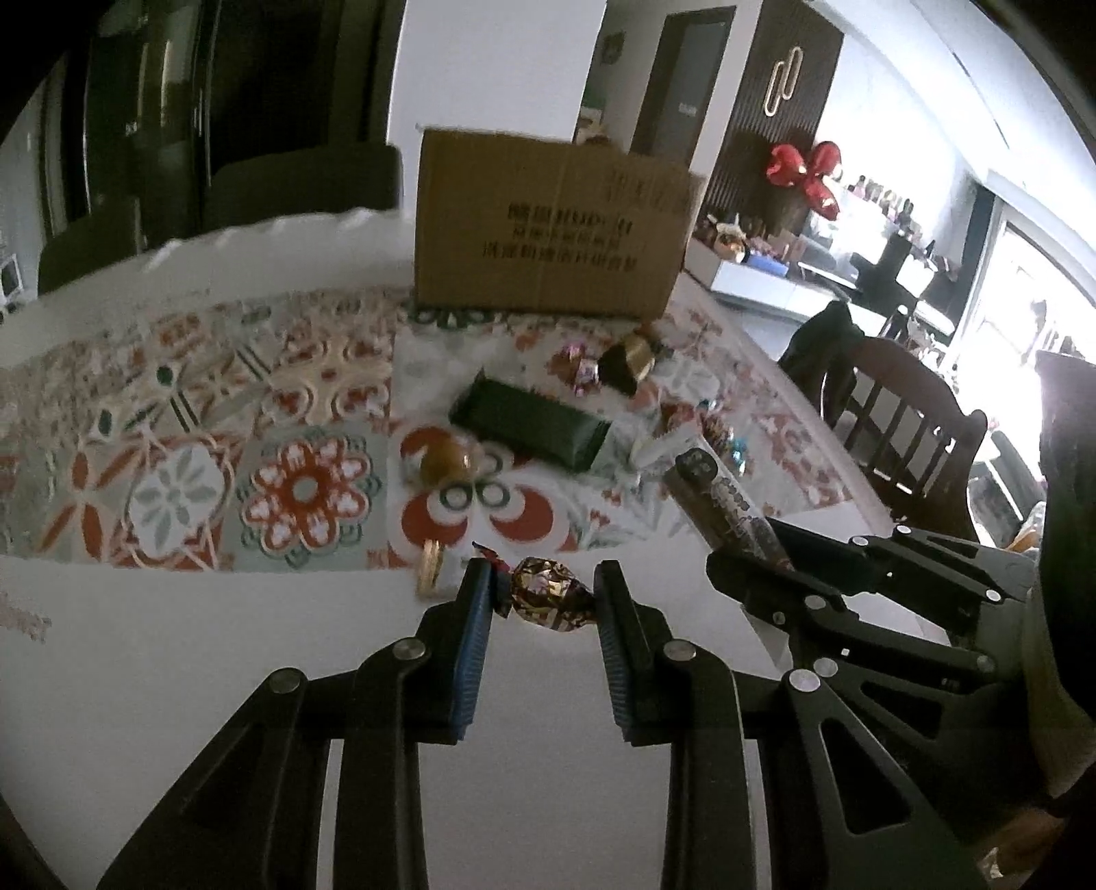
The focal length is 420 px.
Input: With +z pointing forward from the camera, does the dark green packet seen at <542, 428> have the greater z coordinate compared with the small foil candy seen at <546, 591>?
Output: Yes.
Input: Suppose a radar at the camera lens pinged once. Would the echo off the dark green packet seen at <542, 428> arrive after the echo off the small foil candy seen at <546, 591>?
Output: Yes.
